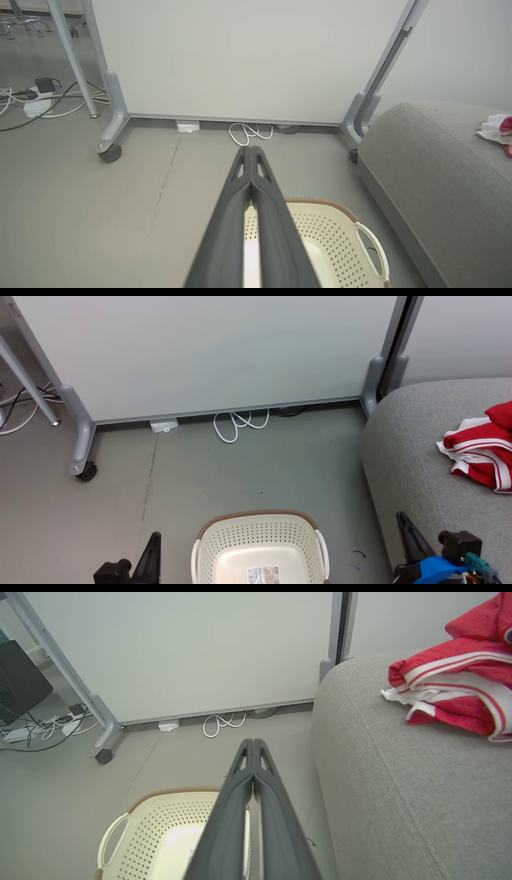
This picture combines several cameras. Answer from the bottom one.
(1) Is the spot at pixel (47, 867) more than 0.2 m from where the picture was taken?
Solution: Yep.
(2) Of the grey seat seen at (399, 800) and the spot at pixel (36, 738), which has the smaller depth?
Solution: The grey seat seen at (399, 800).
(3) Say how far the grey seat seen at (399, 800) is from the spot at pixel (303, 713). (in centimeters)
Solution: 68.8 cm.
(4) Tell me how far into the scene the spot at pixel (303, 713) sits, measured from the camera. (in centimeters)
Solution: 86.1 cm.
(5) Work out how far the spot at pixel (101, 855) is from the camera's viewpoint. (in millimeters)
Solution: 359 mm.
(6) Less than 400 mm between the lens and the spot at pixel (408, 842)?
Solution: Yep.
